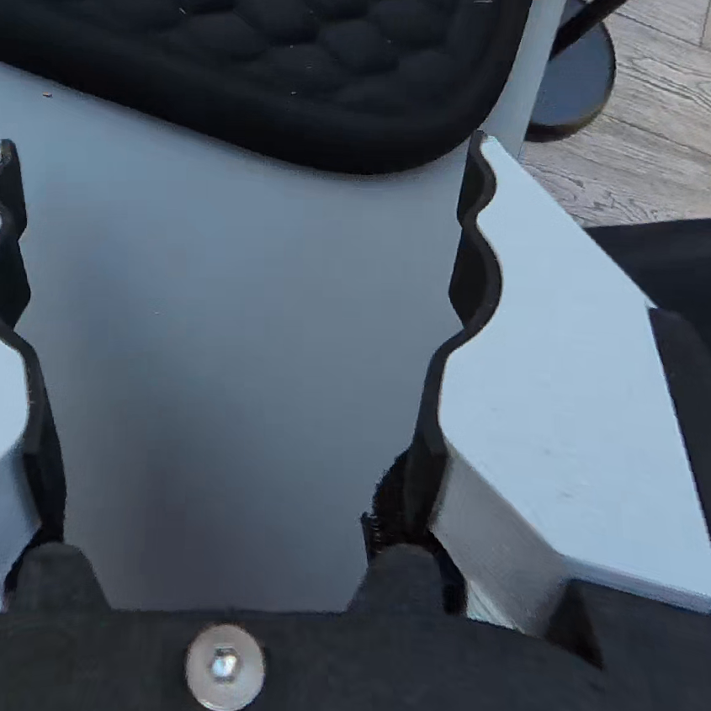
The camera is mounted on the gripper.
From the viewpoint of this photo, the point at (427,405) is 8 centimeters away.
From the lens, the point at (127,135) is about 16 centimeters away.
distance from the point at (387,92) to the point at (427,405) is roughly 11 centimeters
Ranking the point at (623,10) and the point at (387,92) by depth, the farther comes out as the point at (623,10).
The depth of the point at (337,195) is 18 centimeters.
